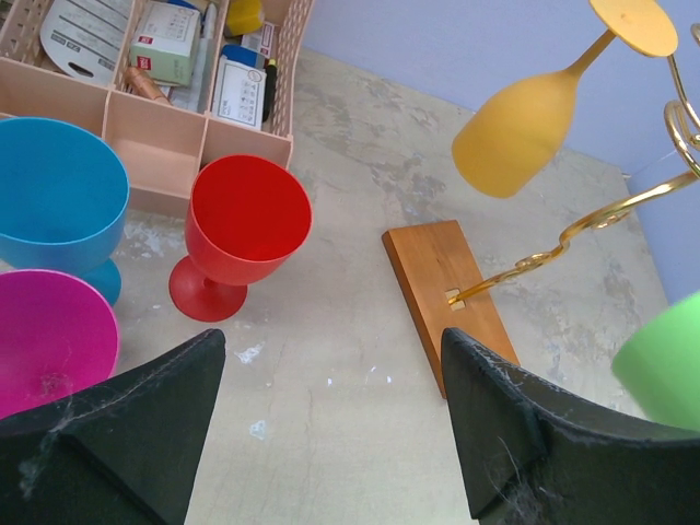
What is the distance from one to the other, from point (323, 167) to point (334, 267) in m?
0.137

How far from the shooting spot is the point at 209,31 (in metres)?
0.505

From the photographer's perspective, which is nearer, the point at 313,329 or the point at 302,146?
the point at 313,329

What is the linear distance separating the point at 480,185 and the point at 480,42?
35.6 centimetres

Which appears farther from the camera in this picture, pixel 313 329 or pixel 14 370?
pixel 313 329

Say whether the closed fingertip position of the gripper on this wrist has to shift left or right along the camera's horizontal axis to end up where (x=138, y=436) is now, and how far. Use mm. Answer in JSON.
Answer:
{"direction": "left", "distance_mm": 36}

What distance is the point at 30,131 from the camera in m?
0.245

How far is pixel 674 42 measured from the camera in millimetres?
277

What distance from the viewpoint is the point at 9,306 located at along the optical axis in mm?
224

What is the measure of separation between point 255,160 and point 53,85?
0.197 m

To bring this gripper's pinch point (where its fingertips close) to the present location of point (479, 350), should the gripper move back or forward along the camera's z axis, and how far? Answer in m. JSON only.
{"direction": "back", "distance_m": 0.031}

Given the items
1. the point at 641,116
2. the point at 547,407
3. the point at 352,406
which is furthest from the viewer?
the point at 641,116

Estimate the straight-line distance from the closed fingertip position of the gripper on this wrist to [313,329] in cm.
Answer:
30.9

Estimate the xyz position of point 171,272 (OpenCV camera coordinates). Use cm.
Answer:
(-17.7, 0.6, 40.8)

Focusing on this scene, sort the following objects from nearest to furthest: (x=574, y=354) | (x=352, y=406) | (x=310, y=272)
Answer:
(x=352, y=406) → (x=310, y=272) → (x=574, y=354)

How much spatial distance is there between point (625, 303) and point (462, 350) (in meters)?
0.750

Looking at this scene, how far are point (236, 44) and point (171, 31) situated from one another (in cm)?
12.1

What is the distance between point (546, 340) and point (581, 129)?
45.0cm

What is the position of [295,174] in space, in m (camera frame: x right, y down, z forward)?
(-0.073, -0.112, 0.520)

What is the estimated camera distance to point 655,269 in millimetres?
819

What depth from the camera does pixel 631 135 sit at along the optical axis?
827mm

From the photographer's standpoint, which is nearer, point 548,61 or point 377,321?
point 377,321

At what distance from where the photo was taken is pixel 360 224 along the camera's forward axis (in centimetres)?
53.4

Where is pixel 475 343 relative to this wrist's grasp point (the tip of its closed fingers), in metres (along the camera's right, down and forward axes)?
(0.043, -0.002, -0.024)

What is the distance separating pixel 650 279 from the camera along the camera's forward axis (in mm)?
796

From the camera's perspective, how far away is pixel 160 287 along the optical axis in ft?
1.310

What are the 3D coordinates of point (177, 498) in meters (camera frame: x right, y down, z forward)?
(-0.045, 0.058, 0.106)
